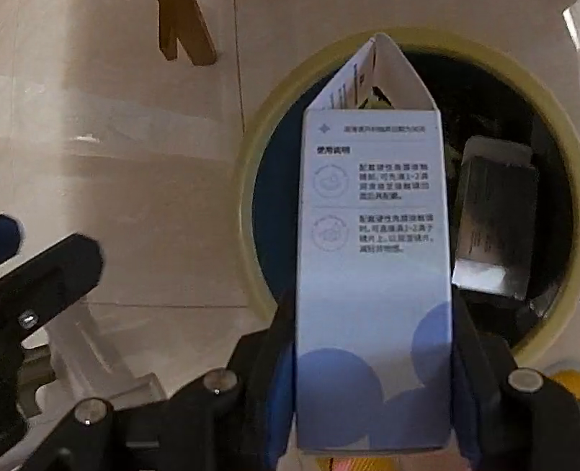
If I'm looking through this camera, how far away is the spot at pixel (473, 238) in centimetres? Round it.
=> 31 cm
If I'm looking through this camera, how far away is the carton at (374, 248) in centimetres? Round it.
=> 10 cm
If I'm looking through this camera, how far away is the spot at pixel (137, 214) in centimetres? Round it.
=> 70 cm
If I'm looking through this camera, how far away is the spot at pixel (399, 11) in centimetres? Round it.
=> 46 cm
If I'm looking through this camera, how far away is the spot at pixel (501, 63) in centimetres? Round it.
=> 21 cm
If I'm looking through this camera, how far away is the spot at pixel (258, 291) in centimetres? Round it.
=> 31 cm
